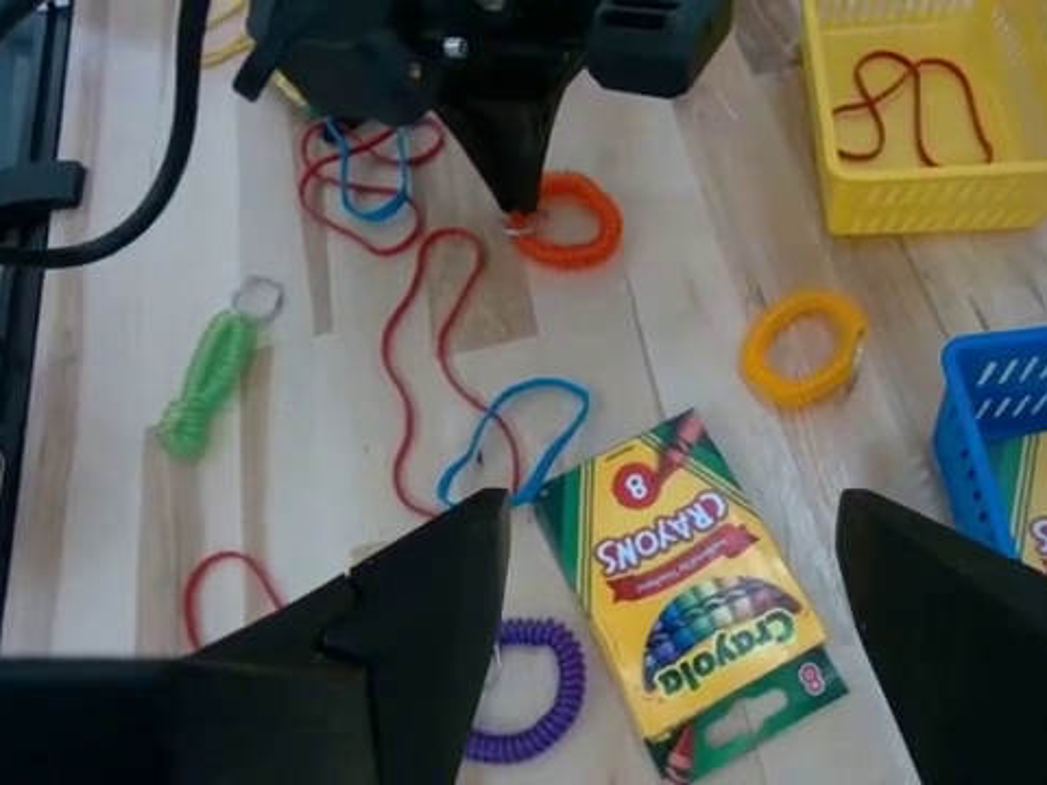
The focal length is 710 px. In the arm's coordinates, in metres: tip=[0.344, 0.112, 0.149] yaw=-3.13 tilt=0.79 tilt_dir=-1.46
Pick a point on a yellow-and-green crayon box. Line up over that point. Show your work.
Yellow-and-green crayon box: pixel (699, 587)
Where the gripper would land: (680, 629)
Offset right in the picture ≈ 0.007 m
Offset up in the picture ≈ 0.014 m
Picture right, in the arm's axes = (cos(yaw), sin(yaw)) = (cos(-3.13), sin(-3.13)) = (-1.000, -0.012)
Picture up, in the arm's axes = (-sin(yaw), cos(yaw)) = (0.012, -1.000)
Move = offset right · picture right + offset up · picture up = 0.007 · (-1.000, -0.012) + 0.014 · (0.012, -1.000) = (-0.007, -0.014) m
New position = tip + move = (0.344, 0.112) + (-0.007, -0.014) = (0.337, 0.098) m
Distance to move = √((-0.007)² + (-0.014)²) = 0.016 m
Lined up to begin with (within 0.02 m)? 0.016 < 0.02, so yes
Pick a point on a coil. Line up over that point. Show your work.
Coil: pixel (572, 223)
Where the gripper would land: (680, 629)
Offset right in the picture ≈ -0.043 m
Offset up in the picture ≈ 0.183 m
Picture right, in the arm's axes = (cos(yaw), sin(yaw)) = (cos(-3.13), sin(-3.13)) = (-1.000, -0.012)
Picture up, in the arm's axes = (-sin(yaw), cos(yaw)) = (0.012, -1.000)
Move = offset right · picture right + offset up · picture up = -0.043 · (-1.000, -0.012) + 0.183 · (0.012, -1.000) = (0.045, -0.182) m
New position = tip + move = (0.344, 0.112) + (0.045, -0.182) = (0.389, -0.070) m
Distance to move = √(0.045² + (-0.182)²) = 0.187 m
Lined up to begin with (within 0.02 m)? 0.187 ≥ 0.02, so no
